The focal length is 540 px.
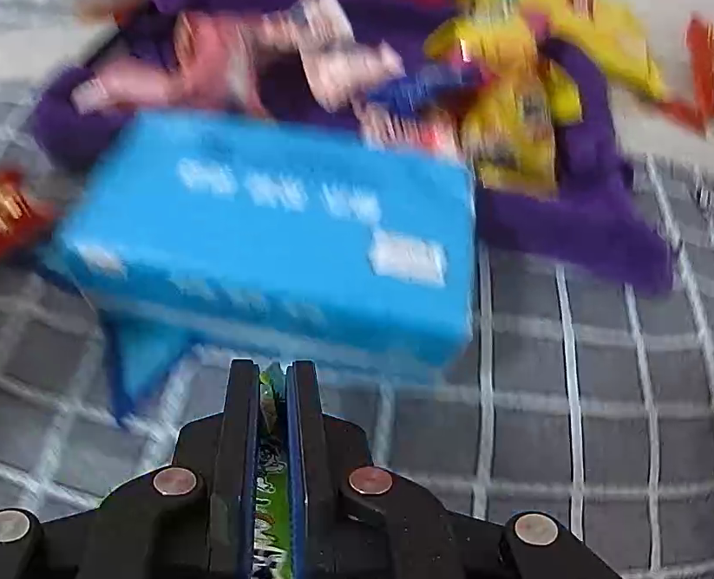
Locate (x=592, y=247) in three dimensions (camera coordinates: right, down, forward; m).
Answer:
(0.121, -0.019, 0.256)

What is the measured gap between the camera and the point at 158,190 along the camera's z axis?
0.641ft

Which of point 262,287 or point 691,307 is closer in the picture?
point 262,287

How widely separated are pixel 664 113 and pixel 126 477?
0.458 meters

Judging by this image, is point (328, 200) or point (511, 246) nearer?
point (328, 200)

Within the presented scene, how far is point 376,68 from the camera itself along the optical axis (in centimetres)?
32.6

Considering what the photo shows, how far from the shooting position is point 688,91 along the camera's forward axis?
416mm

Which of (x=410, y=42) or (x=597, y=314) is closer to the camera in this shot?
(x=597, y=314)

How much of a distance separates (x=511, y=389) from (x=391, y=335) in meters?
0.076

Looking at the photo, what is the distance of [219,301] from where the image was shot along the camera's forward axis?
0.614ft

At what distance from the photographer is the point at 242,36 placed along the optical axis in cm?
27.1

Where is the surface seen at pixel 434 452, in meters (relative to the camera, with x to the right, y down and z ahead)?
(0.032, 0.065, 0.208)

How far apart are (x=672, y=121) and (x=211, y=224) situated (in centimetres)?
39.0

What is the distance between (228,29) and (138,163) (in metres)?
0.117

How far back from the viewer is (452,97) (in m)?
0.282

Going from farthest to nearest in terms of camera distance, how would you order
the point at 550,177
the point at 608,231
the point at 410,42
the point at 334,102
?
the point at 410,42, the point at 334,102, the point at 550,177, the point at 608,231

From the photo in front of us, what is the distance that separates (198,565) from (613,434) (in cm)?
20.7

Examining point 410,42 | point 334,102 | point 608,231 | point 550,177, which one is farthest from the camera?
point 410,42

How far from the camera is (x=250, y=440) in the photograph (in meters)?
0.091

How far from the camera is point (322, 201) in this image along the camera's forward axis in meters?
0.198

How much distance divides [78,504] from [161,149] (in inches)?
5.89

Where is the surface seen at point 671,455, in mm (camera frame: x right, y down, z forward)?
(150, 80, 212)

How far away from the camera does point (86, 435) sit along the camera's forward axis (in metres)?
0.192
